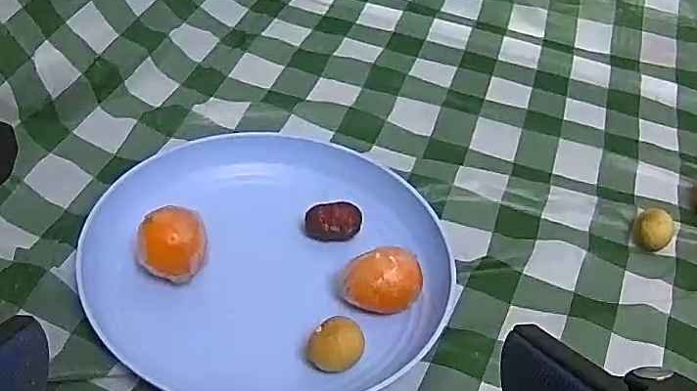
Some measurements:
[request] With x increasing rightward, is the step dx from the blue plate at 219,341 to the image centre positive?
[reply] yes
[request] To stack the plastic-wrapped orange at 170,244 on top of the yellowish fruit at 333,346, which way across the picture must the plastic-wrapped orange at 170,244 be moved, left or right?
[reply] right
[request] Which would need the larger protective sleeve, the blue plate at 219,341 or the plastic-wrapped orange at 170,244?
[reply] the blue plate
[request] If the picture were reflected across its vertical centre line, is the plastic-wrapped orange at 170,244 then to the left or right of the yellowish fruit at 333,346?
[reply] right
